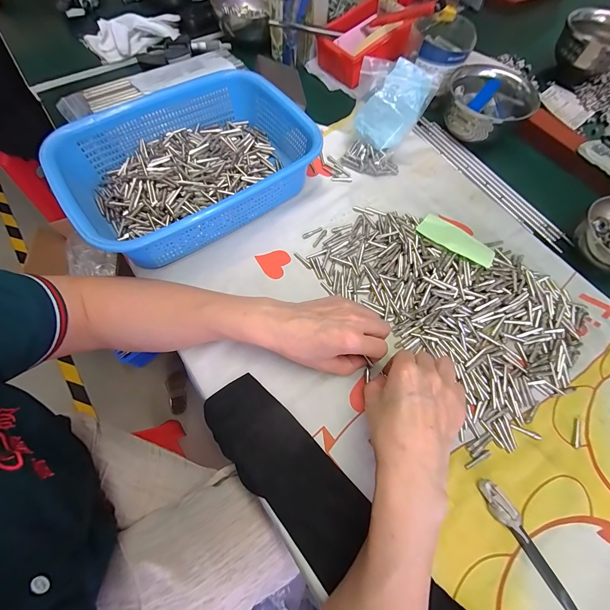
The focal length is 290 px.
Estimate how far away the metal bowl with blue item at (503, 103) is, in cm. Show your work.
Opposite edges: (447, 104), (540, 104)
True span ≈ 14.0 cm
Span in the image = 540 - 447 = 93 px
Depth = focal length · true span / span in the image = 290 · 14.0 / 93 = 43.7 cm
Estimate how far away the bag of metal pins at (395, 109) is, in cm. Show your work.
Opposite edges: (414, 63), (361, 173)
True span ≈ 16.2 cm
Span in the image = √((414 - 361)² + (173 - 63)²) = 122 px
Depth = focal length · true span / span in the image = 290 · 16.2 / 122 = 38.5 cm
